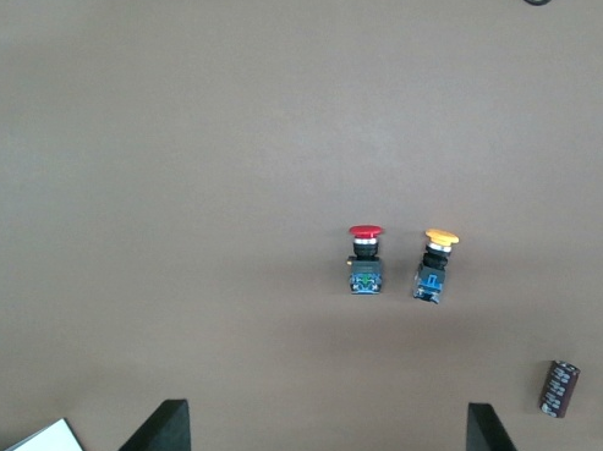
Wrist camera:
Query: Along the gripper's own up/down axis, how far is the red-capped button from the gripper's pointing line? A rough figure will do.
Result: up: 28 mm
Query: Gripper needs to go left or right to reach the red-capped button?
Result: right
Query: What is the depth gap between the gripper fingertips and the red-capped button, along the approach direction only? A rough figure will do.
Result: approx. 389 mm
